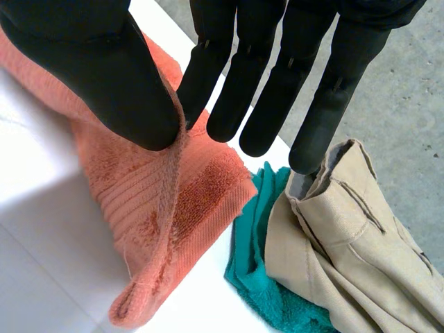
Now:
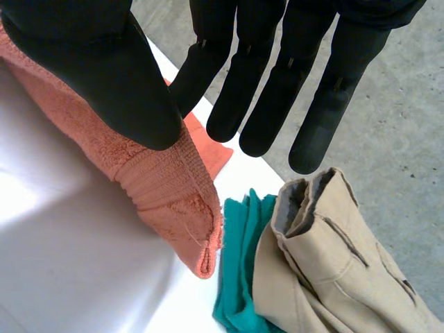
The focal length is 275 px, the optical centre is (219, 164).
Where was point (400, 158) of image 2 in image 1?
[424, 137]
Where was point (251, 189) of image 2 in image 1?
[266, 162]
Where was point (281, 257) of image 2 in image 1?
[294, 222]
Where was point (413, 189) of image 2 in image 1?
[435, 169]
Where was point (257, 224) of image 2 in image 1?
[270, 195]
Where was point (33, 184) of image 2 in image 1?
[51, 139]
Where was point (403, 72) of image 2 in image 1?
[433, 43]
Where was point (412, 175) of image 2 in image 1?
[435, 155]
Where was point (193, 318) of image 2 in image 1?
[205, 276]
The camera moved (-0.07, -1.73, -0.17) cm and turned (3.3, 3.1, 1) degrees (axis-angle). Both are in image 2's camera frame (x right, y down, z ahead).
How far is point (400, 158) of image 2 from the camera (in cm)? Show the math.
Same point in image 1: (424, 137)
Lens distortion: small
With the camera's turn undone = (424, 137) rotated by (-3.3, -3.1, -1) degrees = (401, 150)
Parallax in y = 150 - 158 = -8 px, too small to triangulate
Depth by eye ≈ 55.8 cm
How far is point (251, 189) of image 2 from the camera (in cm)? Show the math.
Same point in image 1: (266, 162)
Lens distortion: small
With the camera's turn undone = (266, 162) rotated by (-3.3, -3.1, -1) degrees = (251, 177)
Parallax in y = 177 - 189 = -12 px
Pixels from centre = 177 - 164 = 13 px
Depth = (focal length · move down - pixels from centre · move ahead) / parallax = (275 · (-1.73) - 13 · (-0.17)) / (-12) = (-475.75 - (-2.21)) / (-12) = -473.54 / (-12) = 39.5 cm
